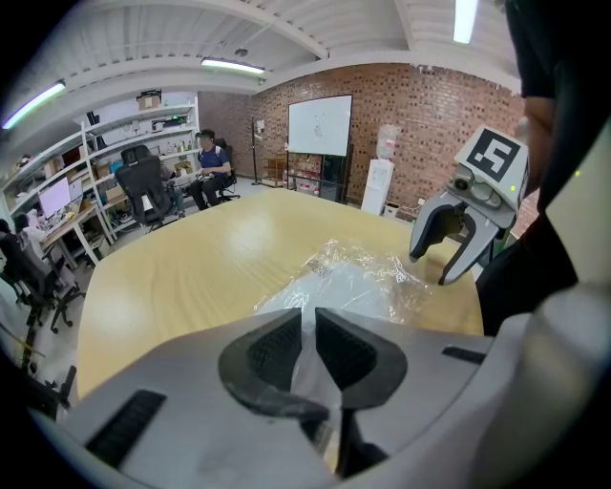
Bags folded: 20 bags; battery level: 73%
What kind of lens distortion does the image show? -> Wide-angle fisheye distortion
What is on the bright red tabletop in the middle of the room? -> The tabletop is light wood-coloured, not red; clear plastic is on it
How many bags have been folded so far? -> 20 bags
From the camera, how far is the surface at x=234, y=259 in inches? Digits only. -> 8.0
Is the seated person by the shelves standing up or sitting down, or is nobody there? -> A person is sitting down on a chair near the shelves.
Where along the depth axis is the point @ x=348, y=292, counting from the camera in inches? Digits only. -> 6.3
